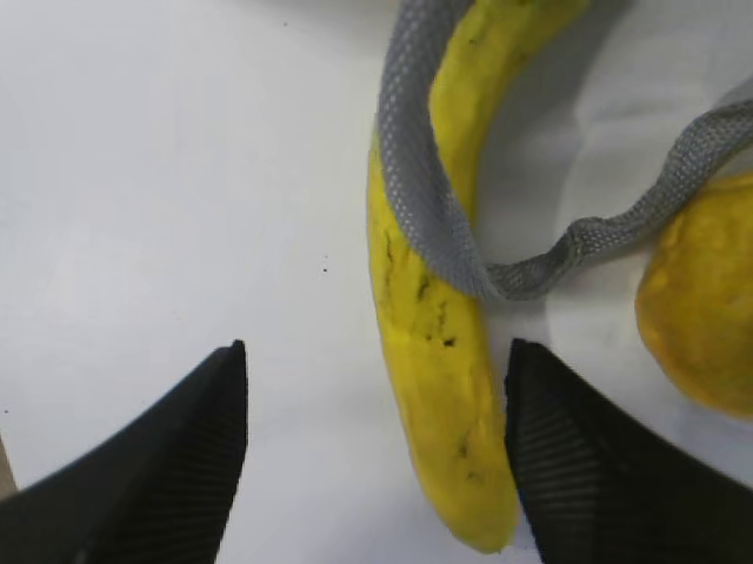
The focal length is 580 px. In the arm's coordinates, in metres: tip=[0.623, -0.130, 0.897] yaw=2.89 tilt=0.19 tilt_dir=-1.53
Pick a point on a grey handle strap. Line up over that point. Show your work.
Grey handle strap: pixel (430, 214)
Spot straight below the gripper: (379, 313)
Offset right in the picture ≈ 0.012 m
Offset up in the picture ≈ 0.032 m
Picture right, in the arm's axes = (cos(yaw), sin(yaw)) = (cos(2.89), sin(2.89)) = (-0.969, 0.249)
Picture up, in the arm's axes = (-sin(yaw), cos(yaw)) = (-0.249, -0.969)
Move = offset right · picture right + offset up · picture up = 0.012 · (-0.969, 0.249) + 0.032 · (-0.249, -0.969) = (-0.020, -0.028) m
New position = tip + move = (0.623, -0.130) + (-0.020, -0.028) = (0.603, -0.158) m
Distance to move = √((-0.020)² + (-0.028)²) = 0.034 m
Lined up to begin with (within 0.02 m)? 0.034 ≥ 0.02, so no
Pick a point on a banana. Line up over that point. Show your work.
Banana: pixel (445, 384)
Spot straight below the gripper: (379, 313)
Offset right in the picture ≈ 0.019 m
Offset up in the picture ≈ -0.020 m
Picture right, in the arm's axes = (cos(yaw), sin(yaw)) = (cos(2.89), sin(2.89)) = (-0.969, 0.249)
Picture up, in the arm's axes = (-sin(yaw), cos(yaw)) = (-0.249, -0.969)
Move = offset right · picture right + offset up · picture up = 0.019 · (-0.969, 0.249) + (-0.020) · (-0.249, -0.969) = (-0.013, 0.024) m
New position = tip + move = (0.623, -0.130) + (-0.013, 0.024) = (0.610, -0.106) m
Distance to move = √((-0.013)² + 0.024²) = 0.027 m
Lined up to begin with (within 0.02 m)? 0.027 ≥ 0.02, so no
